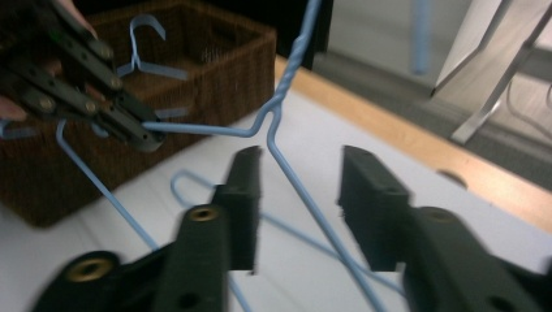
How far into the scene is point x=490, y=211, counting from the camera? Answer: 0.339 m
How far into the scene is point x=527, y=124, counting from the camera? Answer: 1.478 m
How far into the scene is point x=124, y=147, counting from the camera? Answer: 0.334 m
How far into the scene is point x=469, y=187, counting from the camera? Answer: 0.389 m
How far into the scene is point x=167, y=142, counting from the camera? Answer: 0.377 m
